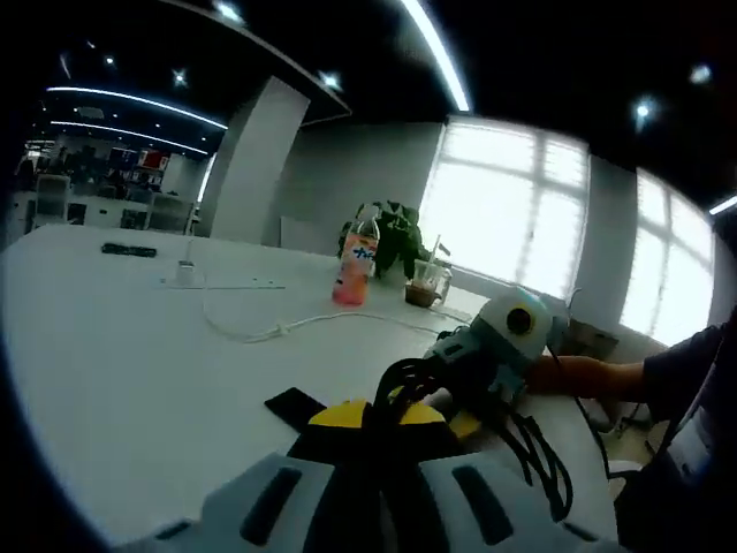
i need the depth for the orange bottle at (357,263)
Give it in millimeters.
Its depth is about 450 mm.
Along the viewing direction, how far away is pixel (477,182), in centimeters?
Approximately 220.9 cm.
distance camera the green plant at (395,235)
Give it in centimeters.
Roughly 83.4 cm.
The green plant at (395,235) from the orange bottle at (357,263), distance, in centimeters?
I get 41.7 cm.
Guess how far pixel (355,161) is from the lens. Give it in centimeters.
292.4 cm or so.
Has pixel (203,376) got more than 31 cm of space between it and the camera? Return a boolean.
false
